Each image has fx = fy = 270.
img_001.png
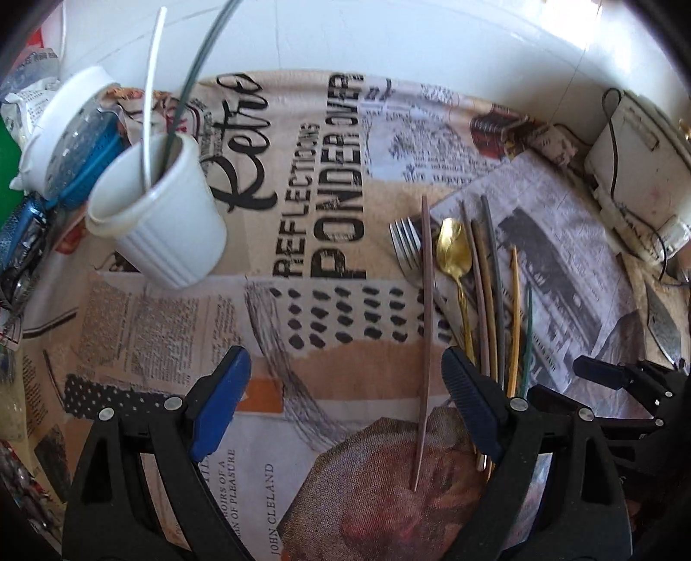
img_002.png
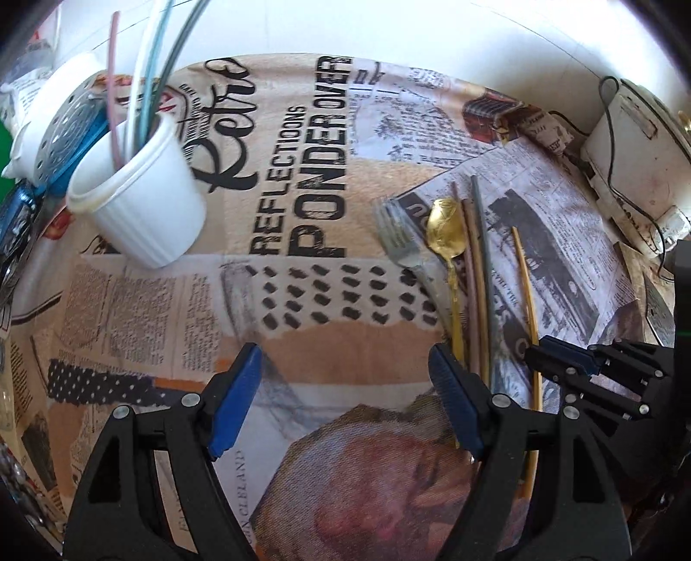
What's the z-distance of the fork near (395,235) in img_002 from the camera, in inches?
7.8in.

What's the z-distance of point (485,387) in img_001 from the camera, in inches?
3.1in.

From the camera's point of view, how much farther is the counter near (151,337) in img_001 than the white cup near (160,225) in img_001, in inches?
1.6in.

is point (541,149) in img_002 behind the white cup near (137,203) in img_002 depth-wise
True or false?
True.

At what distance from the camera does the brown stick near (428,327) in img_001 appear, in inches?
7.2in.

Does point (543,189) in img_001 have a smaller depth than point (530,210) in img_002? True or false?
False.

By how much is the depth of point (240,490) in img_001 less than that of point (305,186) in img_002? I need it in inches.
3.6in.

